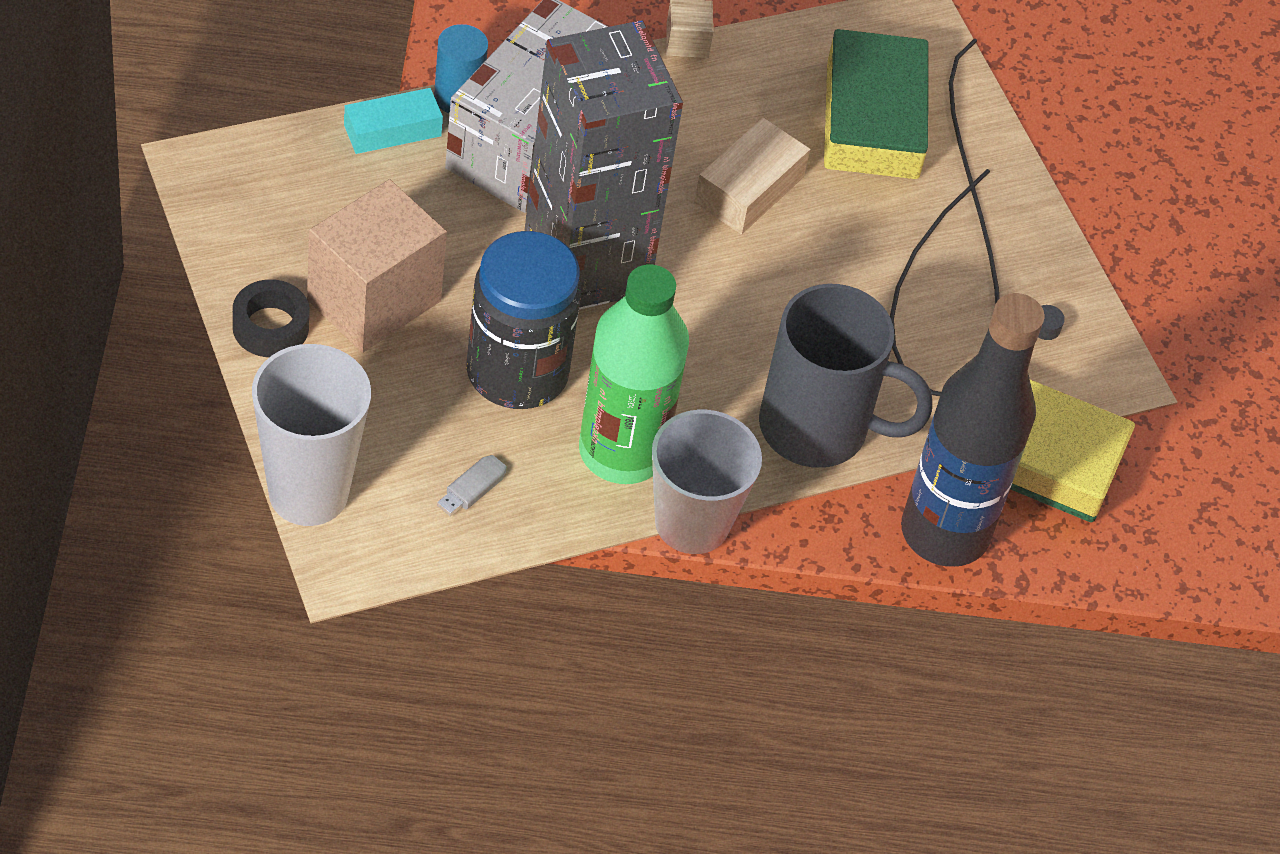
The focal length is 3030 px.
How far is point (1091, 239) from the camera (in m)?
2.136
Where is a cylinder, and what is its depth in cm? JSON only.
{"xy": [457, 60], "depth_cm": 209.2}
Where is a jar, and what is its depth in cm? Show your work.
Pixel: (523, 320)
Endpoints: (471, 314), (576, 325)
Size in pixels = sqrt((576 - 471)^2 + (325 - 314)^2) = 106 px
Actual size ≈ 6.8 cm
Distance = focal length * actual size / size in pixels = 3030 * 6.8 / 106 = 194.4 cm
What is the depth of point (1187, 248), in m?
2.140
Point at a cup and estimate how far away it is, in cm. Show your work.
Pixel: (701, 478)
Endpoints: (707, 410), (707, 552)
Size in pixels = 552 - 410 = 142 px
Actual size ≈ 9.2 cm
Distance = focal length * actual size / size in pixels = 3030 * 9.2 / 142 = 196.3 cm
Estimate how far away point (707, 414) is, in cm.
191.4
